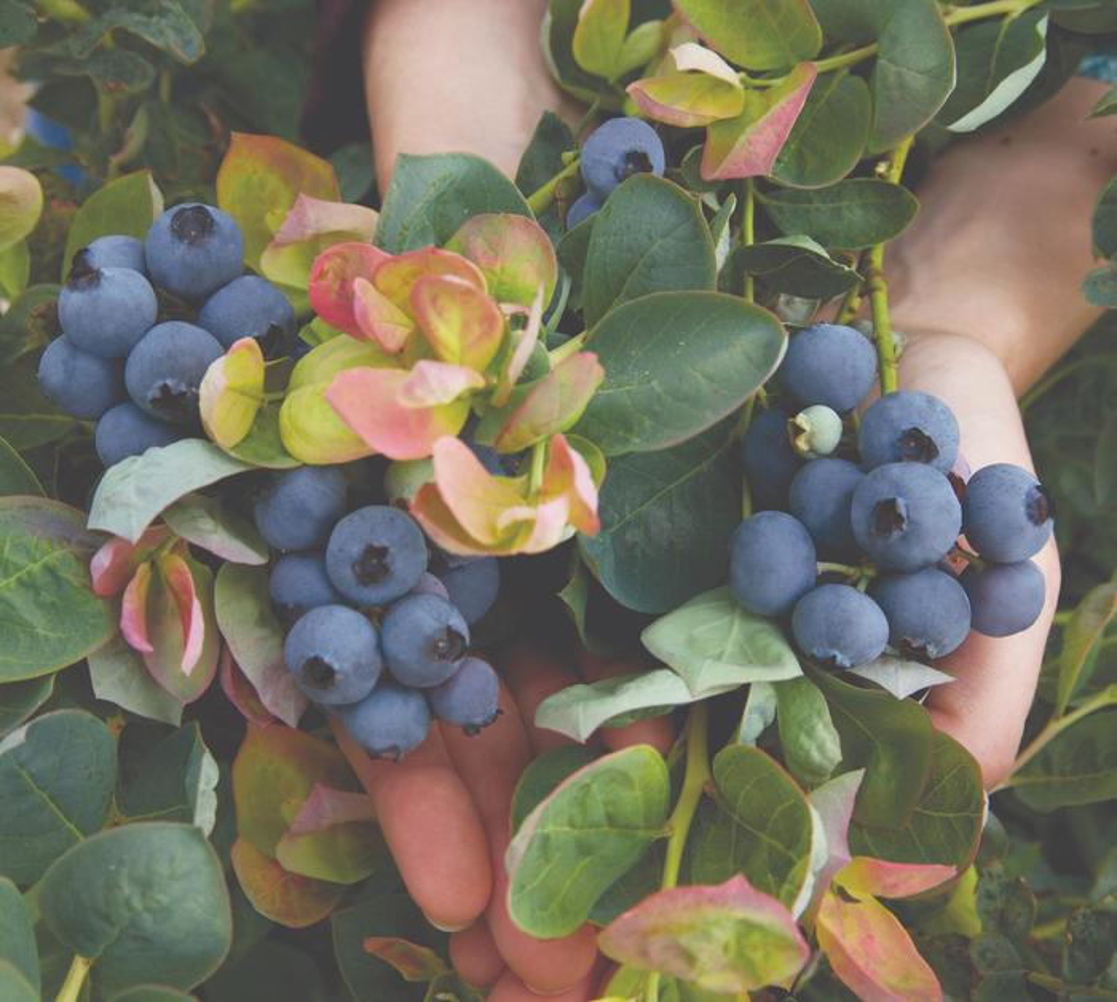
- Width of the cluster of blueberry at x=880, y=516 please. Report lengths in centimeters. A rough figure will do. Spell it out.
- five centimetres
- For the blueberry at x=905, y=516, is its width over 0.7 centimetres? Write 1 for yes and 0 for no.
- 1
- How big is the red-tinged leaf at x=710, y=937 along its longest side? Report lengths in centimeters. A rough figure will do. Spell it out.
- three centimetres
